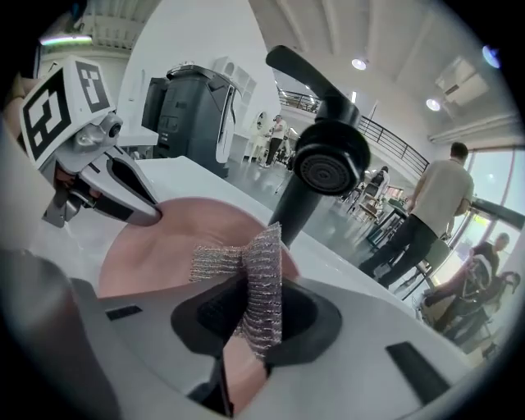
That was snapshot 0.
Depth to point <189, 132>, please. 80.3 centimetres
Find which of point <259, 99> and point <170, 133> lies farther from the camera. point <259, 99>
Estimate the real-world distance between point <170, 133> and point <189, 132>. 20.4 centimetres
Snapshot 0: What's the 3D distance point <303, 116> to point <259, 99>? 298.2 centimetres
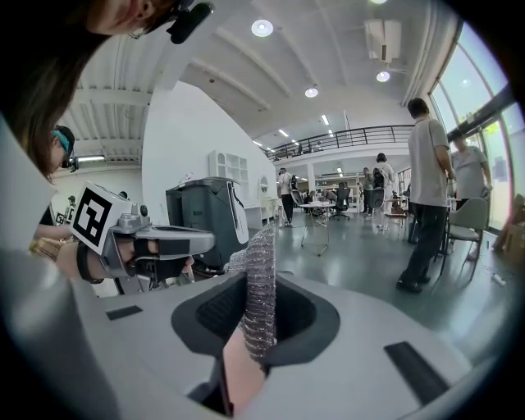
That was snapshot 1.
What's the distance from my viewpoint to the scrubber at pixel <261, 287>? 7.7 centimetres
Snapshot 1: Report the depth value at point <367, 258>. 124.2 centimetres
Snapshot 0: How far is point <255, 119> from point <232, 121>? 222.2 centimetres
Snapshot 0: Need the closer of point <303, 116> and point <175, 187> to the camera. point <175, 187>
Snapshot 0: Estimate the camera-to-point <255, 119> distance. 276.7 centimetres
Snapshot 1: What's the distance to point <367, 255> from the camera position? 130.0 centimetres
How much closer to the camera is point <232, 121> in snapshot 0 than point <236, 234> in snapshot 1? 31.7 centimetres
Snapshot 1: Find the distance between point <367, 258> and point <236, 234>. 171.3 centimetres
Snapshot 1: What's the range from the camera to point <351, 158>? 437.6 centimetres
